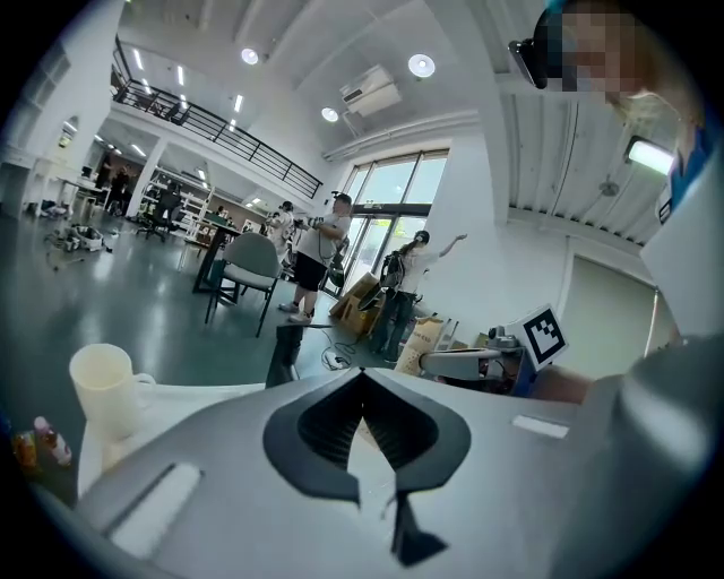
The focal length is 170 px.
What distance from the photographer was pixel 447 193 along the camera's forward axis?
275.7cm

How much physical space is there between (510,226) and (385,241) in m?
2.496

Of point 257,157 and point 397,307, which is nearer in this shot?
point 397,307

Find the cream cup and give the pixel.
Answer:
(104, 385)

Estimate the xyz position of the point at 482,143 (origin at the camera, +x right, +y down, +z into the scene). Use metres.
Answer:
(2.431, -2.819, 2.377)

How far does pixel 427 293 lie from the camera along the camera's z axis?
8.701 ft

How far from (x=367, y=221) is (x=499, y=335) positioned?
453.5cm

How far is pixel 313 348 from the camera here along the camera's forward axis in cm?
151.1

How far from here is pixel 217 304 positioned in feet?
4.583

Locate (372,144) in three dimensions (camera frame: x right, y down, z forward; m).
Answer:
(0.369, -4.278, 4.350)

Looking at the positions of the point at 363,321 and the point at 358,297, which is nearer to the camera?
the point at 363,321

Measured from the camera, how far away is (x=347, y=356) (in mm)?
1629

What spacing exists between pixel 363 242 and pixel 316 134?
484.3cm

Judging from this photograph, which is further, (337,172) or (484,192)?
(337,172)

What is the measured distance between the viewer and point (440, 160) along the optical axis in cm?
336.6

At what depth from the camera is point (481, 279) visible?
2.172m

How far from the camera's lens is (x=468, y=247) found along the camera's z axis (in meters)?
2.365

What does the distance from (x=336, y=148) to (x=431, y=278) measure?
568.3 centimetres
